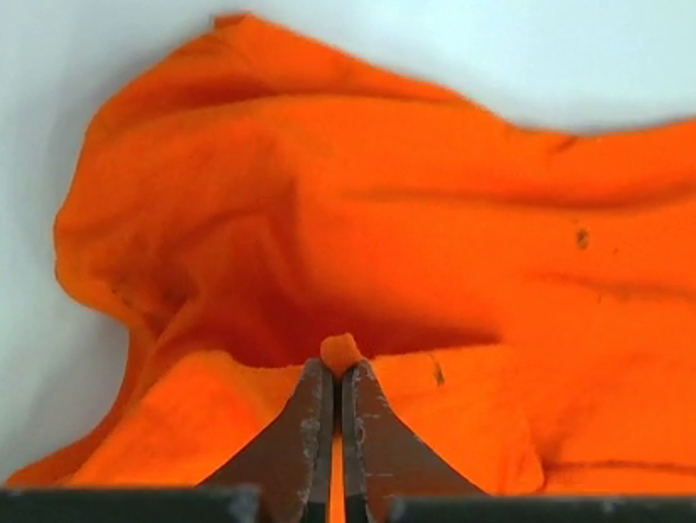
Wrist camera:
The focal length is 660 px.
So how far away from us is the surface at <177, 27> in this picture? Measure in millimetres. ~263 mm
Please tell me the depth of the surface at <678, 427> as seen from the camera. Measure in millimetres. ~312 mm
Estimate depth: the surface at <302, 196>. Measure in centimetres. ~24.0 cm
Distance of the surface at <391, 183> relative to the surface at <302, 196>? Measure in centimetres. ~4.0 cm
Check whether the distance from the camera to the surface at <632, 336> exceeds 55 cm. no
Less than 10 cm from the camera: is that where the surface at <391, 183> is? no
